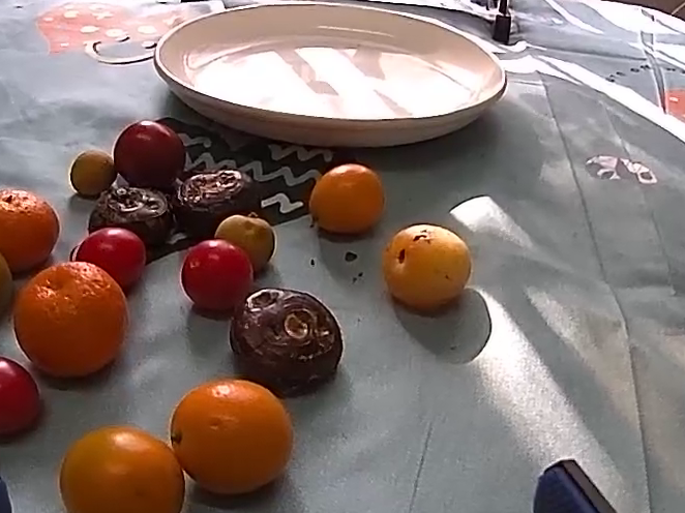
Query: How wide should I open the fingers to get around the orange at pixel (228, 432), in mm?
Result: 38 millimetres
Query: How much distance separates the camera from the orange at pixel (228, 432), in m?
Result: 0.19 metres
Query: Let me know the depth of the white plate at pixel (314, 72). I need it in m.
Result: 0.48 metres
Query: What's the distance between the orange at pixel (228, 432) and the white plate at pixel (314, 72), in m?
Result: 0.36 metres
